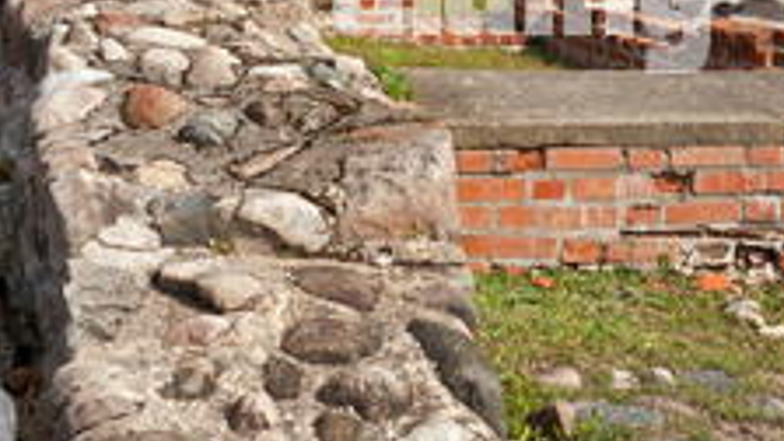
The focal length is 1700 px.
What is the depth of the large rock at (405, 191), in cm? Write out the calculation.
Edge pixels: (338, 185), (457, 185)
Actual span ≈ 22.3 cm
Apparent span = 457 - 338 = 119 px
Depth = focal length · actual span / apparent span = 1700 · 22.3 / 119 = 318.6 cm
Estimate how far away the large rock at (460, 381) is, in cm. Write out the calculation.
Edge pixels: (428, 315), (505, 435)
Actual span ≈ 22.4 cm
Apparent span = √((505 - 428)² + (435 - 315)²) = 143 px
Depth = focal length · actual span / apparent span = 1700 · 22.4 / 143 = 266.3 cm
